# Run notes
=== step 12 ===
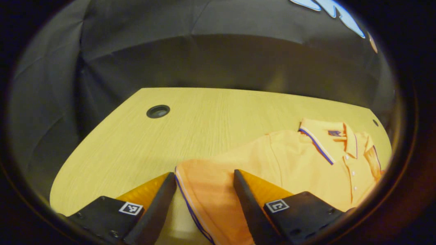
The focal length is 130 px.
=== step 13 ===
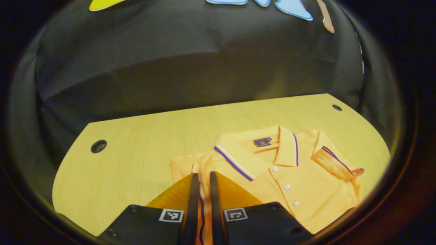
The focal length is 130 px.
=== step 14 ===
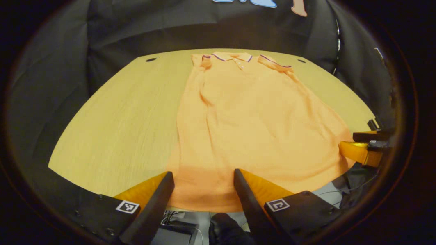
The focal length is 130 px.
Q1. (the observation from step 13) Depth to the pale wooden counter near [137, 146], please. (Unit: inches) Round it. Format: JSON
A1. {"value_in": 9}

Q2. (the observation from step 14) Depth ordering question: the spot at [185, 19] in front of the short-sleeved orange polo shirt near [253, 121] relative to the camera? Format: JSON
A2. {"value": false}

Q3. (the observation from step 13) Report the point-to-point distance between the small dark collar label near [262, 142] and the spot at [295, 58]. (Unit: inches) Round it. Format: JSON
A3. {"value_in": 15}

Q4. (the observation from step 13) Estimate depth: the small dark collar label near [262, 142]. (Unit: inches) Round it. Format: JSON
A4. {"value_in": 10}

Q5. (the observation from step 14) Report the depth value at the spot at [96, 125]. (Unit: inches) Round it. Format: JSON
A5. {"value_in": 8}

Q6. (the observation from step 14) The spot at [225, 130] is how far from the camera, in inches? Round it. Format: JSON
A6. {"value_in": 8}

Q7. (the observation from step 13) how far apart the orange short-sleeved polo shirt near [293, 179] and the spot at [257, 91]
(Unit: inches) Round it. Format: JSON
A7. {"value_in": 13}

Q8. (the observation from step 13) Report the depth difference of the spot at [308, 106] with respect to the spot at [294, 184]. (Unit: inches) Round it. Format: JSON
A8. {"value_in": 8}

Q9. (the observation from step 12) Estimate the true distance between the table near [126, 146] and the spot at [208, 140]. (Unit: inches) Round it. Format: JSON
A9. {"value_in": 6}

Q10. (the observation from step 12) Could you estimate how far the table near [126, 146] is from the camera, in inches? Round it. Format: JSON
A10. {"value_in": 7}

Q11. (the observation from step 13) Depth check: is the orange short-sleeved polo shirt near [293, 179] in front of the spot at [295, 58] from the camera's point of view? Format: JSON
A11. {"value": true}

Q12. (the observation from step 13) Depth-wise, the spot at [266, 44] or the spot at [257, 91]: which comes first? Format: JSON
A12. {"value": "spot at [266, 44]"}

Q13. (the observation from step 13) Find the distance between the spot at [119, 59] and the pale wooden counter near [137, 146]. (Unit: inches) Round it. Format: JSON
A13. {"value_in": 11}

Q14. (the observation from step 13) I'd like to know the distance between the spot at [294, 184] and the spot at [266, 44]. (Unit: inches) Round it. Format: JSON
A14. {"value_in": 16}

